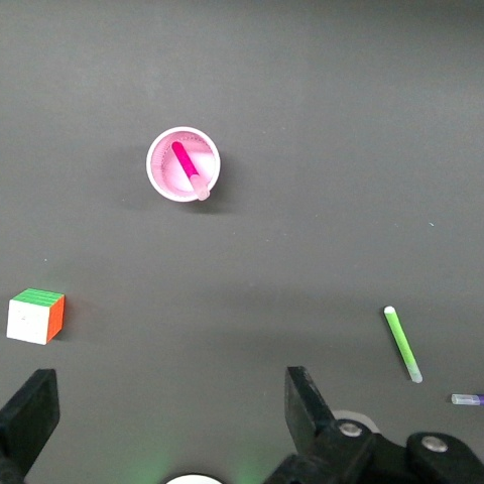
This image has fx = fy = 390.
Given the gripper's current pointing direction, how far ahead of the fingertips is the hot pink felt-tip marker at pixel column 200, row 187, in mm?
319 mm
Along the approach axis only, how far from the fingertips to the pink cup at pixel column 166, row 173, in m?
0.42 m
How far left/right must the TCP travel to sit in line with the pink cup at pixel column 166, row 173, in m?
left: 0.04 m
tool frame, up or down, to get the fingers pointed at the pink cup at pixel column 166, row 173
up
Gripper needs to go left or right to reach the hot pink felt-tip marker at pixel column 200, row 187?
right
